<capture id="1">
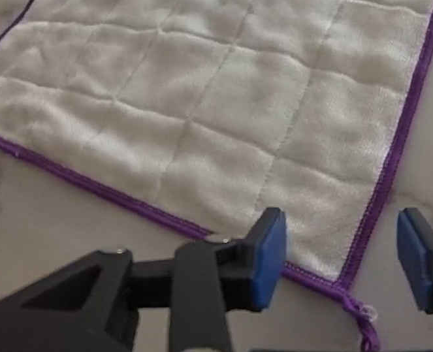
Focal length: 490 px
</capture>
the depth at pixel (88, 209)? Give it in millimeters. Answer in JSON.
{"answer_mm": 240}
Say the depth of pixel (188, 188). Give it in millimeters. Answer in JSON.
{"answer_mm": 216}
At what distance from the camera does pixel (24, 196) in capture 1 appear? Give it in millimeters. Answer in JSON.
{"answer_mm": 260}
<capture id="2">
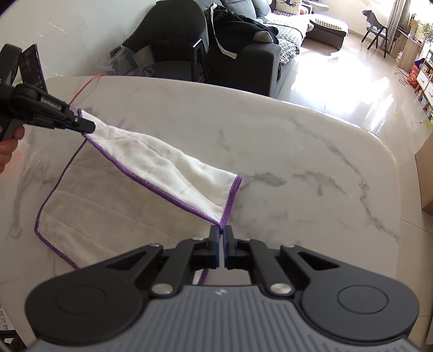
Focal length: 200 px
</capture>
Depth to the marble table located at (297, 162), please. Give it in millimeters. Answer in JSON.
{"answer_mm": 258}
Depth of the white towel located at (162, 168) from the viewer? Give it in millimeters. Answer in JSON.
{"answer_mm": 218}
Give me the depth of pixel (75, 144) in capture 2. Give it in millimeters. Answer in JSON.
{"answer_mm": 305}
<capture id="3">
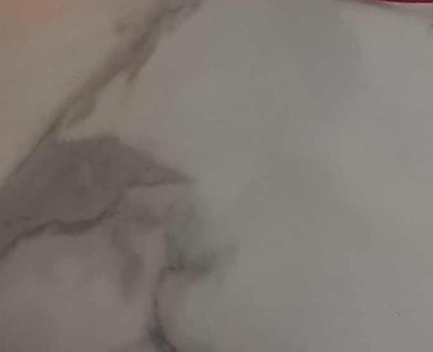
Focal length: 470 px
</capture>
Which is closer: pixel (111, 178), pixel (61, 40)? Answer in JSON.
{"answer": "pixel (111, 178)"}
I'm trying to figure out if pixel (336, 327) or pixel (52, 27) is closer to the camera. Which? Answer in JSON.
{"answer": "pixel (336, 327)"}
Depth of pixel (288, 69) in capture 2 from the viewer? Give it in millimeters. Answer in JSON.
{"answer_mm": 1392}
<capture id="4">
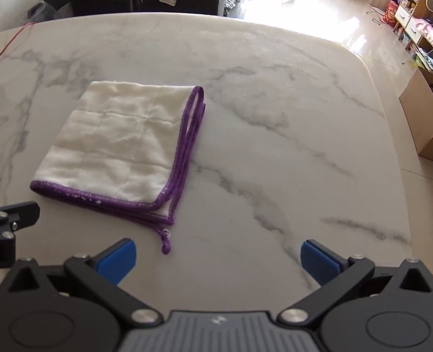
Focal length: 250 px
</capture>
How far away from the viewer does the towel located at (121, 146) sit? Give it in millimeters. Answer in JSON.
{"answer_mm": 234}
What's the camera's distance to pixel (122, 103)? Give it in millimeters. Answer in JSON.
{"answer_mm": 253}
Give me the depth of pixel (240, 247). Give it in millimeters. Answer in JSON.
{"answer_mm": 202}
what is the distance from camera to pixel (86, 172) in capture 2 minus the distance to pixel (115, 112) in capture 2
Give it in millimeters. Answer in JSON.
{"answer_mm": -70}
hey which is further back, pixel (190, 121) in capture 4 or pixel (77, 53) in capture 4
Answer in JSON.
{"answer": "pixel (77, 53) in capture 4"}
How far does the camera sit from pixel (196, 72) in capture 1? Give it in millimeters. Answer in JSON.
{"answer_mm": 245}
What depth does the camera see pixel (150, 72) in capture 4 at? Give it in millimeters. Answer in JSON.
{"answer_mm": 306}
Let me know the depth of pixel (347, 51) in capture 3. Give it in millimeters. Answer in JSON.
{"answer_mm": 231}
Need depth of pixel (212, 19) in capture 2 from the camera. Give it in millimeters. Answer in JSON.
{"answer_mm": 829}
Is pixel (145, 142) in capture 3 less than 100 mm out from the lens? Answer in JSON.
{"answer": false}
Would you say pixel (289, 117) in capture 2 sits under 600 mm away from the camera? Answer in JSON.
{"answer": true}
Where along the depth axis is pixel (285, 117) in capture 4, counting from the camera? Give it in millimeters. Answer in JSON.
{"answer_mm": 276}
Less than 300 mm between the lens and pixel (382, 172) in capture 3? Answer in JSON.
{"answer": true}
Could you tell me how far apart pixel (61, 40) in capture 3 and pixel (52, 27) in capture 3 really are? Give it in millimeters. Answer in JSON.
{"answer_mm": 16}
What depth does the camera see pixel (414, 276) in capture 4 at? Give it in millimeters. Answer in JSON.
{"answer_mm": 63}
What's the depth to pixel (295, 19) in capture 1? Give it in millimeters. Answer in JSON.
{"answer_mm": 242}
